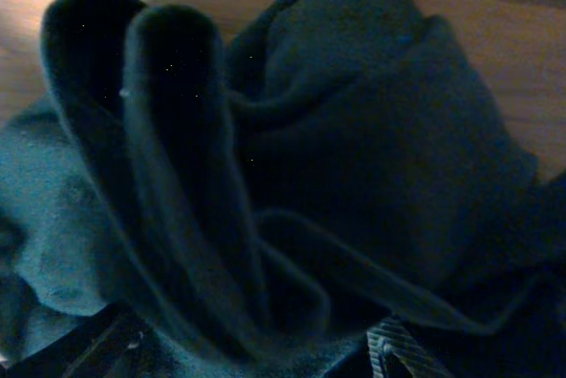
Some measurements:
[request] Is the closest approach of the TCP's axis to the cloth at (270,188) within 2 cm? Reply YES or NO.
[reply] NO
